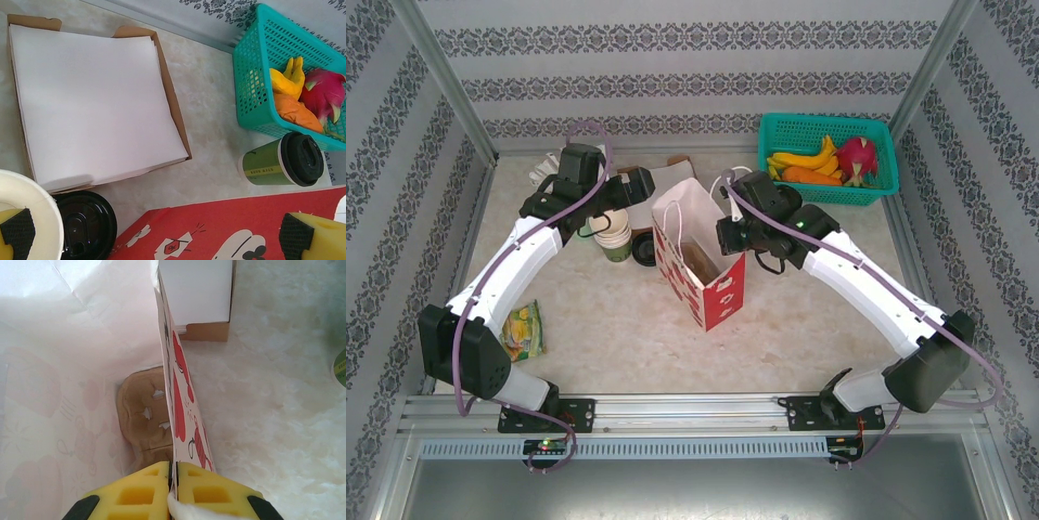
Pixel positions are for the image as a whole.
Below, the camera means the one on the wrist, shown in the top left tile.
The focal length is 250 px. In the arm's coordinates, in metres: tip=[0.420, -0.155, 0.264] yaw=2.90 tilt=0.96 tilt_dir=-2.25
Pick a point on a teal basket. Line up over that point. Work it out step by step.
Teal basket: pixel (255, 84)
Where the gripper would land: (44, 227)
Gap right in the image: about 0.315 m
Gap up in the image: about 0.255 m
Image right, in the arm's axes = (cos(yaw), sin(yaw)) = (cos(2.90), sin(2.90)) = (-0.971, 0.239)
Image up, in the arm's axes = (-sin(yaw), cos(yaw)) = (-0.239, -0.971)
Move = gap right * image right + gap up * image up = 0.315 * (-0.971, 0.239) + 0.255 * (-0.239, -0.971) = (-0.367, -0.172) m
New position = tip + move = (0.420, -0.155) + (-0.367, -0.172) = (0.053, -0.327) m
Distance to move = sqrt((-0.367)^2 + (-0.172)^2) = 0.405 m
Lined up to begin with (within 0.02 m)? 0.405 >= 0.02, so no
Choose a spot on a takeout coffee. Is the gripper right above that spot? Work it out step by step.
Takeout coffee: pixel (282, 162)
Where the gripper would land: (44, 227)
Gap right in the image: about 0.310 m
Gap up in the image: about 0.099 m
Image right, in the arm's axes = (cos(yaw), sin(yaw)) = (cos(2.90), sin(2.90)) = (-0.971, 0.239)
Image up, in the arm's axes = (-sin(yaw), cos(yaw)) = (-0.239, -0.971)
Move = gap right * image right + gap up * image up = 0.310 * (-0.971, 0.239) + 0.099 * (-0.239, -0.971) = (-0.325, -0.022) m
New position = tip + move = (0.420, -0.155) + (-0.325, -0.022) = (0.095, -0.177) m
Distance to move = sqrt((-0.325)^2 + (-0.022)^2) = 0.326 m
Lined up (within 0.02 m)? 0.326 >= 0.02, so no
